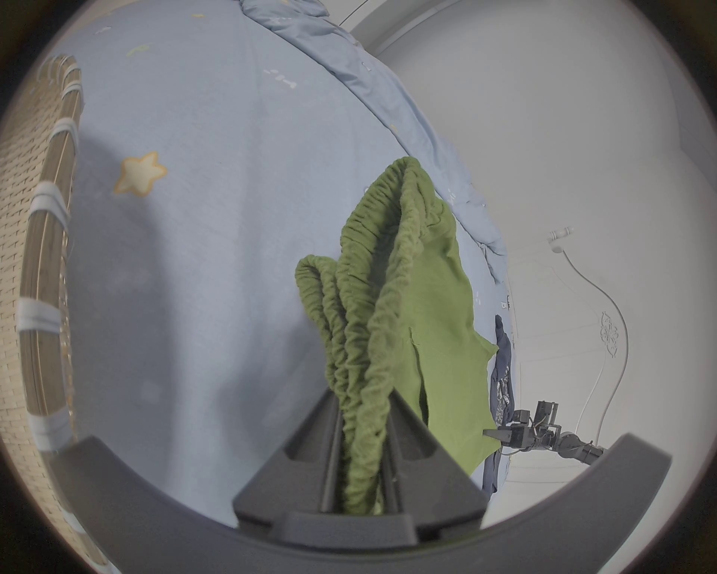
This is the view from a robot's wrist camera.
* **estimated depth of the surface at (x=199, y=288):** 9 centimetres
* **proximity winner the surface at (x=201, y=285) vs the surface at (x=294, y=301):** the surface at (x=201, y=285)
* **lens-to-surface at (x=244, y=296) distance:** 11 centimetres
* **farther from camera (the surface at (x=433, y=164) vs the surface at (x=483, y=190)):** the surface at (x=483, y=190)
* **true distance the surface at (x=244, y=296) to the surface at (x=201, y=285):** 3 centimetres
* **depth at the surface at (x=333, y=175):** 19 centimetres
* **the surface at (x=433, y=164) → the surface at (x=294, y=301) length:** 52 centimetres
